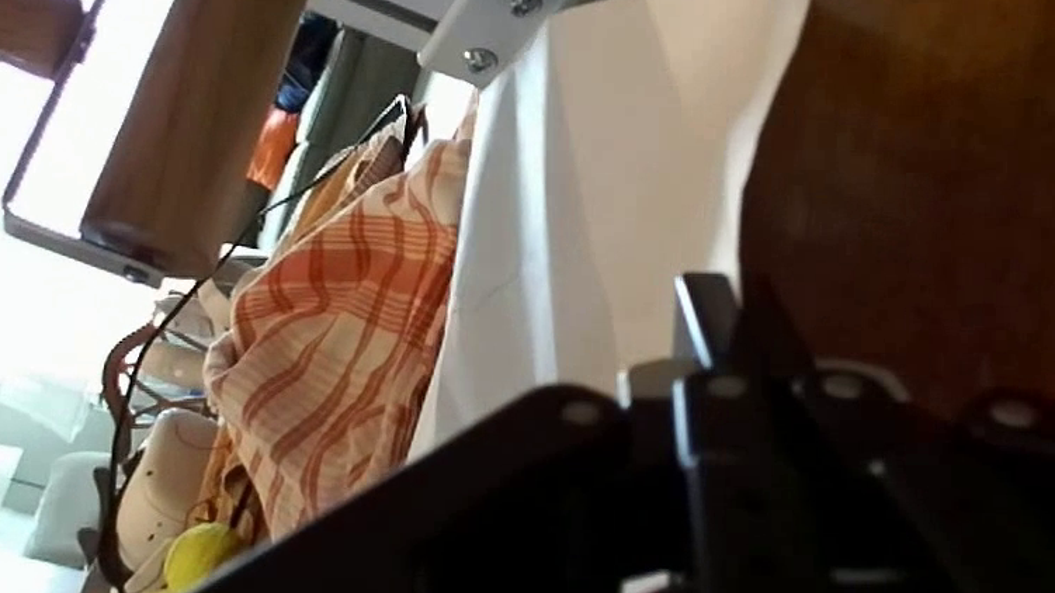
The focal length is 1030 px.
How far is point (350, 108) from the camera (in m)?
4.916
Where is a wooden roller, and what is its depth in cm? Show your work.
Pixel: (165, 217)
Edges: (146, 65), (264, 113)
Apparent size = sqrt((264 - 146)^2 + (113 - 65)^2) = 127 px
Physical size ≈ 3.6 cm
Depth = focal length * physical size / apparent size = 1030 * 3.6 / 127 = 29.2 cm
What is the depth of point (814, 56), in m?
0.297
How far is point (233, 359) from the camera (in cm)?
60.2
